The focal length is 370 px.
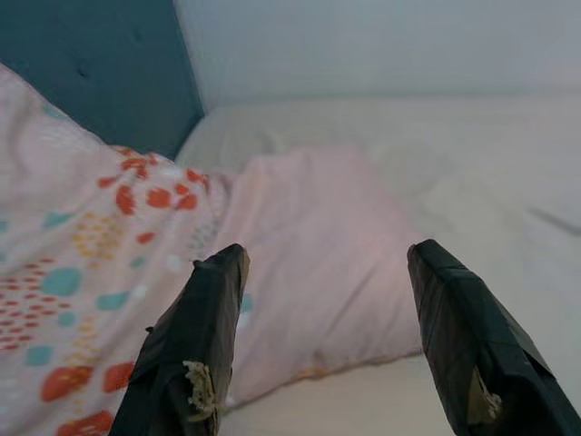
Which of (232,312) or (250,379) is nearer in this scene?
(232,312)

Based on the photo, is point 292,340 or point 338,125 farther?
point 338,125

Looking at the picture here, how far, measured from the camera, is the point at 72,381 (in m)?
0.28

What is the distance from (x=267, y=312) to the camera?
0.38 m

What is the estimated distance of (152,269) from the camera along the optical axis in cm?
34.9

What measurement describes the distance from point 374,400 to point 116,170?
0.37m

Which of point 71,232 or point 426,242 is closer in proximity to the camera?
point 426,242

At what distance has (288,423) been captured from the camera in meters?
0.39

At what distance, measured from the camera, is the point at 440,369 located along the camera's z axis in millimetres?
82

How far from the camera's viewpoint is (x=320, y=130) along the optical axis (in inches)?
34.80

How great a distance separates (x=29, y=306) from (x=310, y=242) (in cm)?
26.4

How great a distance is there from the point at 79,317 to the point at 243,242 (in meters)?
0.17

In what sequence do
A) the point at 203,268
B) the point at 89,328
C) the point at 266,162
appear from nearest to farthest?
the point at 203,268, the point at 89,328, the point at 266,162

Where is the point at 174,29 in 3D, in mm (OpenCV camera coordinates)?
(-270, -431, 855)

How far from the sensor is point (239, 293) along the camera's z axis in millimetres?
97

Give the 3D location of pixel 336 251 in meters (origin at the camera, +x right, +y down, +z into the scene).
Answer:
(0.051, 0.040, 0.411)

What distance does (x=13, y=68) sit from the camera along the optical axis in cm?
43.4

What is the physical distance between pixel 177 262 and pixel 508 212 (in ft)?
1.77

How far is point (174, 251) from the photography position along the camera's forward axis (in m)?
0.37

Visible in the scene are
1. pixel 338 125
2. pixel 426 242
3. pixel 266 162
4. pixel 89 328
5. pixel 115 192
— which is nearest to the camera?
pixel 426 242

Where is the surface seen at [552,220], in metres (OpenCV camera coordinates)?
(0.423, 0.009, 0.594)

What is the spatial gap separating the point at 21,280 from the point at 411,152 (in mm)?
722

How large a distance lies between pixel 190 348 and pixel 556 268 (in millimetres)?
600
